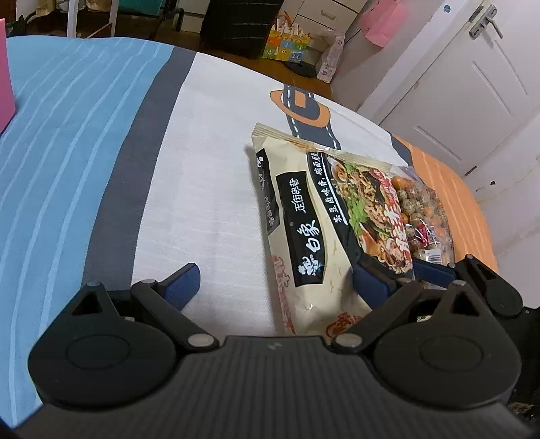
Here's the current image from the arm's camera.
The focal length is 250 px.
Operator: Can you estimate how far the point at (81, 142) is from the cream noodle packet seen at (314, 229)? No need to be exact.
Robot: 0.19 metres
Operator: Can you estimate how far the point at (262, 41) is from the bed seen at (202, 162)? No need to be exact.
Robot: 1.31 metres
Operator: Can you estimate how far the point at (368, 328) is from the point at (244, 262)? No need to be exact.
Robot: 0.11 metres
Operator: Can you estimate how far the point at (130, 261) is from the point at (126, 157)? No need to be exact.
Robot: 0.08 metres
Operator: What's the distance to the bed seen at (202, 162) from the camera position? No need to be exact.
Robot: 0.19 metres
